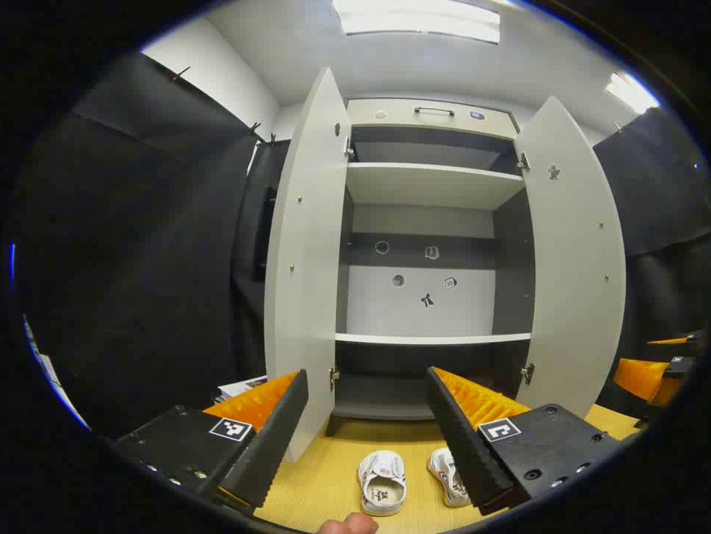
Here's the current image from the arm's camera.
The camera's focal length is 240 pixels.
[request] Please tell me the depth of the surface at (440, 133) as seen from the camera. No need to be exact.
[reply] 22 in
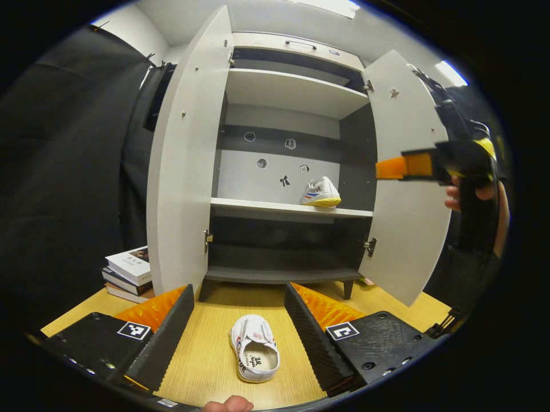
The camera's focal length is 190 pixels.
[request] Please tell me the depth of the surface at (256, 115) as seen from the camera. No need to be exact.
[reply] 25 in
